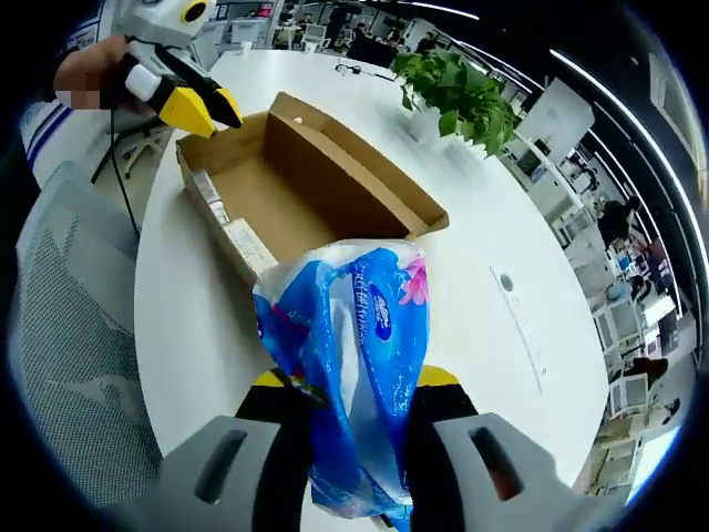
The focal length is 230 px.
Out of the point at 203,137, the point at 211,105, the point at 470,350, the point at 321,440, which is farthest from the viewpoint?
the point at 470,350

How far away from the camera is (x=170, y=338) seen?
0.18 m

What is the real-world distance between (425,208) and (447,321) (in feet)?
0.61

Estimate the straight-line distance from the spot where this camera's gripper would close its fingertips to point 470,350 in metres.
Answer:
0.24

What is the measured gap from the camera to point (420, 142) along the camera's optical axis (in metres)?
0.58

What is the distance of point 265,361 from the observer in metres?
0.21

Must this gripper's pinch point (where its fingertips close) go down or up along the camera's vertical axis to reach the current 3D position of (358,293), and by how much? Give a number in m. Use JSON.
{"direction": "up", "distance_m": 0.045}

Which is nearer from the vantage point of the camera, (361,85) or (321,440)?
(321,440)

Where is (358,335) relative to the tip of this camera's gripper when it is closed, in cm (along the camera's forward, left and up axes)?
(-5.4, 1.0, 3.2)

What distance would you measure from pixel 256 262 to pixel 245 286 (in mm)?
67

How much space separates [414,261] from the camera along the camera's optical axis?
101mm

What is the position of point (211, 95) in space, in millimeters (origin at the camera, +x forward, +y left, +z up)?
(140, 130, 150)

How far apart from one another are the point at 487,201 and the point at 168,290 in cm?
70.0

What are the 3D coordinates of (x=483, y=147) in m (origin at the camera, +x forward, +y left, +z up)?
(0.831, -0.565, 0.505)

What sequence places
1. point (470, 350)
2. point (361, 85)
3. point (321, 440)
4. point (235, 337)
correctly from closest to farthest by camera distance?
point (321, 440) → point (235, 337) → point (470, 350) → point (361, 85)

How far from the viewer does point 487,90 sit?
0.36m

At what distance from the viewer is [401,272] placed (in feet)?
0.30

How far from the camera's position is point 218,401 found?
171mm

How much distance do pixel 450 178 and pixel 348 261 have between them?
543 millimetres

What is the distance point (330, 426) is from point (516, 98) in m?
6.44

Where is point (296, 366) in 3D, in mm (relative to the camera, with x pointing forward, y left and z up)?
(79, 22, -39)

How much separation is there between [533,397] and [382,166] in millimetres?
512

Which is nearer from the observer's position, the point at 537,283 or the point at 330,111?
the point at 537,283

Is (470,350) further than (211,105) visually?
Yes

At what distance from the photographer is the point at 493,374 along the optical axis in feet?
0.93

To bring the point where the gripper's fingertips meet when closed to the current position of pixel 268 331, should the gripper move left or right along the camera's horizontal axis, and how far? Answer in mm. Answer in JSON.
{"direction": "left", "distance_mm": 49}

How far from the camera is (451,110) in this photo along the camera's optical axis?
0.44m
